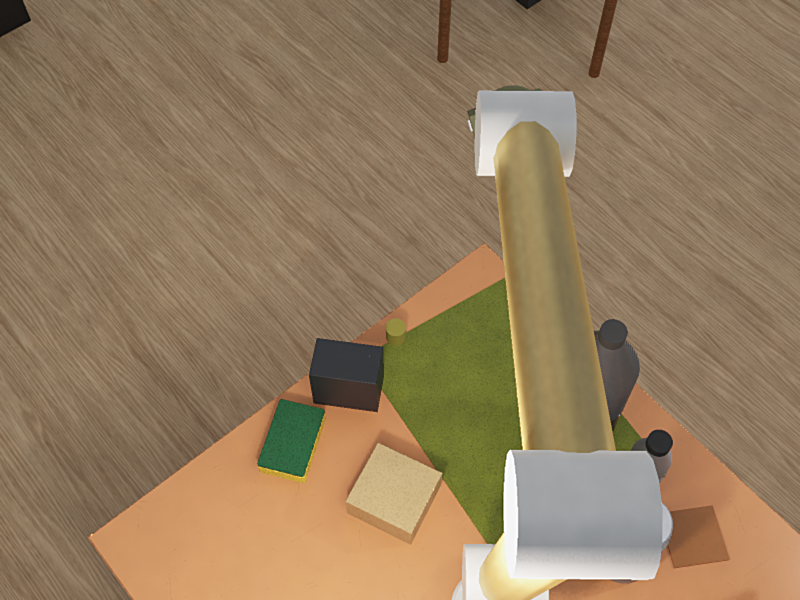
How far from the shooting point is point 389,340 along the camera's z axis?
1.447 meters

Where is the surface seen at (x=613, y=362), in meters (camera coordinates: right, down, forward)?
(0.238, 0.070, 1.131)

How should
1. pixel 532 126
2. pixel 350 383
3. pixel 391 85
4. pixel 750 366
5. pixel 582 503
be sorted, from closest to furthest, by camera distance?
pixel 582 503 → pixel 532 126 → pixel 350 383 → pixel 750 366 → pixel 391 85

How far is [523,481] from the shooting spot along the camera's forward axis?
62.4 centimetres

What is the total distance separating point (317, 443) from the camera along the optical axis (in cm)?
137.3

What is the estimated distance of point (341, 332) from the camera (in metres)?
2.164

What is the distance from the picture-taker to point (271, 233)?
2293 millimetres

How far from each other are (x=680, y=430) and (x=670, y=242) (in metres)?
0.970

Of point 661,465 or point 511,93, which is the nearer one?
point 511,93

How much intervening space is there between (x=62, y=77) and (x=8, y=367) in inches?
31.75

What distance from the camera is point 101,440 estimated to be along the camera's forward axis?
2.038m

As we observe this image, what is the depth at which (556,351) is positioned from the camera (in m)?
0.719

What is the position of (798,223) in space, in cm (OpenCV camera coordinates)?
(90.5, -17.4, 230.9)

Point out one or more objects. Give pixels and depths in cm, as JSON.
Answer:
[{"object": "box", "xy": [393, 493], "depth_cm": 129.4}, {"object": "tile", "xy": [696, 538], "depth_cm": 131.0}]

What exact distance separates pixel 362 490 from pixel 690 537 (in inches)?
16.83

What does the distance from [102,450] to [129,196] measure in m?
0.626

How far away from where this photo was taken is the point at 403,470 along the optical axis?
1.310 m

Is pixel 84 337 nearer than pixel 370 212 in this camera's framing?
Yes
